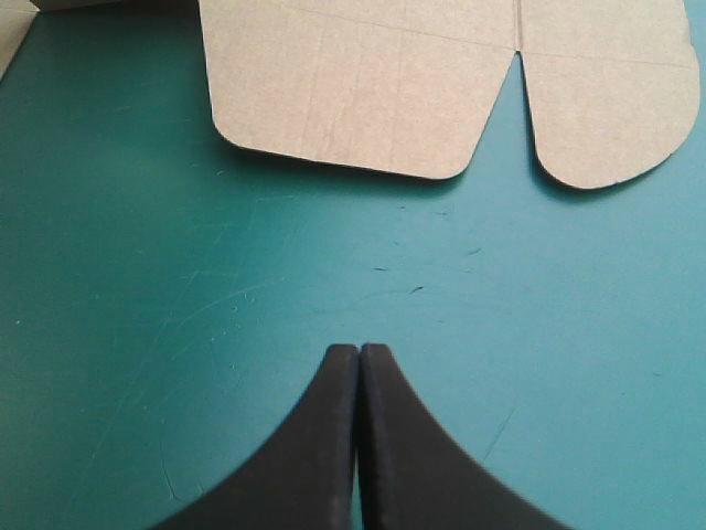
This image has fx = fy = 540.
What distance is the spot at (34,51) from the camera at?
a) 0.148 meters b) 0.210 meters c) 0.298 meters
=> c) 0.298 meters
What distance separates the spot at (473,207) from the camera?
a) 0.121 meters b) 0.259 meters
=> b) 0.259 meters
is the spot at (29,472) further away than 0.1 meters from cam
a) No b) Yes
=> b) Yes
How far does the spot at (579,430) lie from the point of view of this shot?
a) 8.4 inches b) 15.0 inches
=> a) 8.4 inches
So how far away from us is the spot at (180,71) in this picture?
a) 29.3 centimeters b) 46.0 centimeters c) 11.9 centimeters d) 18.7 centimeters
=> a) 29.3 centimeters
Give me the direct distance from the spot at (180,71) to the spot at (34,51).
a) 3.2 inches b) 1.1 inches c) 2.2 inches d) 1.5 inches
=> a) 3.2 inches
